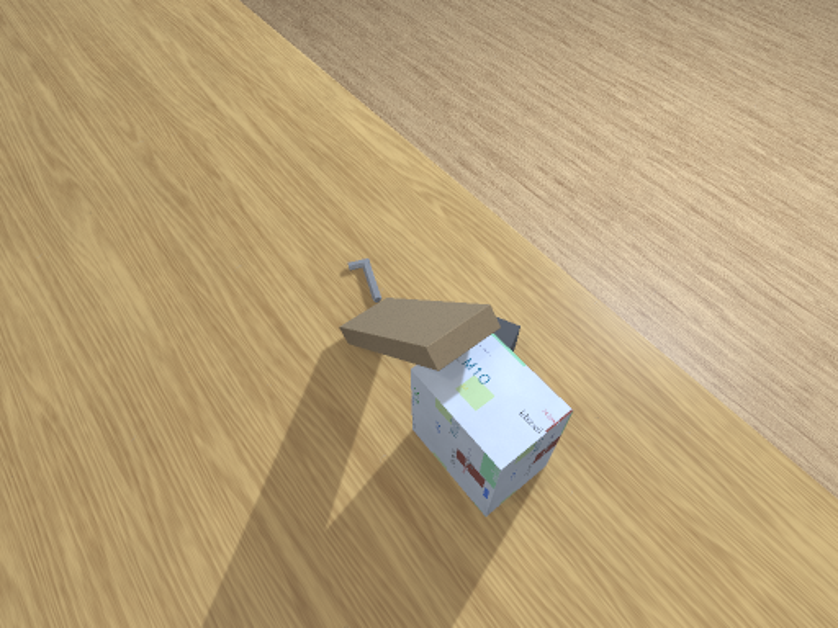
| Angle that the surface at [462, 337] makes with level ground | 45° |
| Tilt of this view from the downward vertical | 35° |
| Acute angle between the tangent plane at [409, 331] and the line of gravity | 46° |
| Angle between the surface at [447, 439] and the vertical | 0° |
